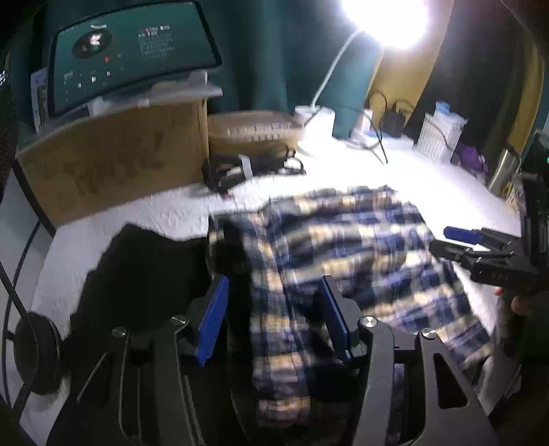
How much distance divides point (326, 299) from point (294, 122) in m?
0.32

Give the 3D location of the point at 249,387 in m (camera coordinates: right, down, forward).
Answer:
(-0.015, 0.104, 0.107)

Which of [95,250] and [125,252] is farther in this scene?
[95,250]

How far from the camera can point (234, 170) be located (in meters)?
0.28

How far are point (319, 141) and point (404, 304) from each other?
28.7 centimetres

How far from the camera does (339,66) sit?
26.3 cm

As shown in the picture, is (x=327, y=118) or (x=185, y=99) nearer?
(x=185, y=99)

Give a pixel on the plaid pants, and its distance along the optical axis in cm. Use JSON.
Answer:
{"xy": [343, 247], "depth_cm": 14.9}

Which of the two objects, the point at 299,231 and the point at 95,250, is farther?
the point at 95,250

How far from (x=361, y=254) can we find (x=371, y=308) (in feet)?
0.14

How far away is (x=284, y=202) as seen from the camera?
6.56 inches

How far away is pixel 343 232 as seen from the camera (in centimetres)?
15.5

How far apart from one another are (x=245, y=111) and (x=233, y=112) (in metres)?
0.02

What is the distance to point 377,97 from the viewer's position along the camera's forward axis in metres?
0.37

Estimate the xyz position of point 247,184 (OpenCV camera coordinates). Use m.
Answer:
(-0.032, -0.055, 0.264)

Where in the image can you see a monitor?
(130, 55)

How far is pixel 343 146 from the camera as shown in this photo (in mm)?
344

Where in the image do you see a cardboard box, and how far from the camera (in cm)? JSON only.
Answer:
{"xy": [113, 157], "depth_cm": 19.5}

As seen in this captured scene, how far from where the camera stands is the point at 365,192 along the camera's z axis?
20.2 cm

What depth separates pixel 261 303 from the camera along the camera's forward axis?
4.59 inches
